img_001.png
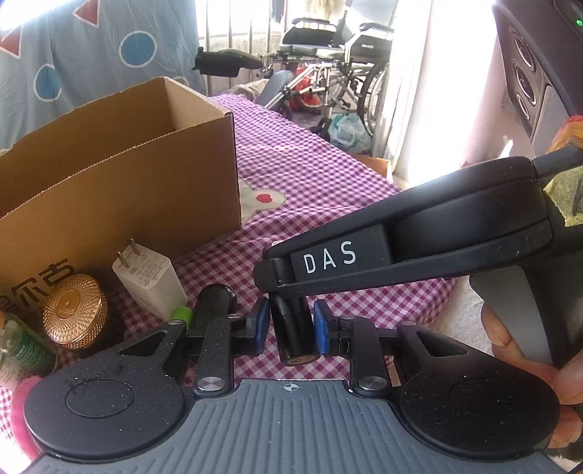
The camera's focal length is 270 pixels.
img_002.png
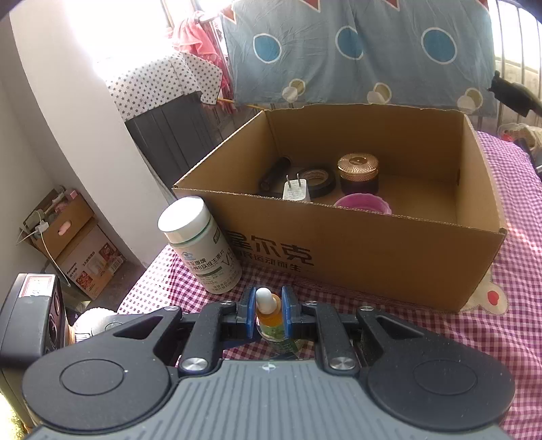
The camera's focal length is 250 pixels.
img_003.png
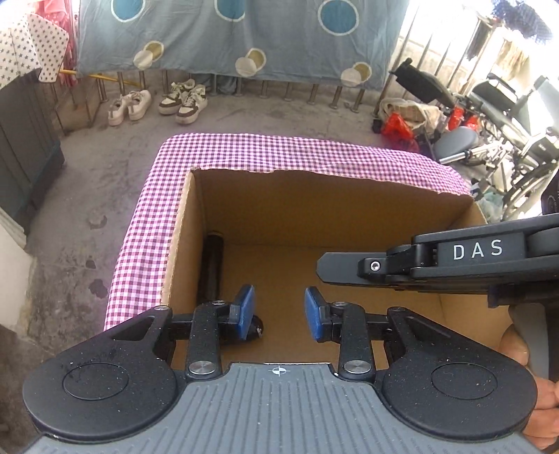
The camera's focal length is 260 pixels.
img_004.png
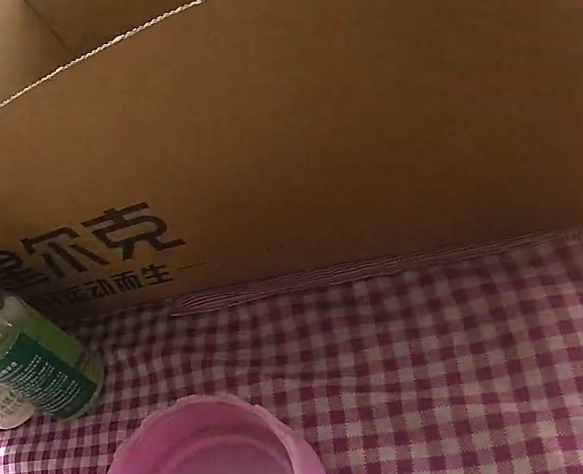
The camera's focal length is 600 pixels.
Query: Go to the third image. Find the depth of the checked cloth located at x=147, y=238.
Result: around 26.7 centimetres
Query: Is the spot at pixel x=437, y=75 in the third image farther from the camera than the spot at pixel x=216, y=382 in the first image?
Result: yep
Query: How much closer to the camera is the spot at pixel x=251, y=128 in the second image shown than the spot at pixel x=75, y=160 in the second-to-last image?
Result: 54.5 centimetres
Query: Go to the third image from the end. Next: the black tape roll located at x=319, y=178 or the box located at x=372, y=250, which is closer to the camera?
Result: the box
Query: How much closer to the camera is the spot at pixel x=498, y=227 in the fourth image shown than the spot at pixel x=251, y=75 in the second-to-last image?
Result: 99.2 centimetres
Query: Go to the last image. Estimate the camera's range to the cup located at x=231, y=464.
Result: around 14.8 centimetres
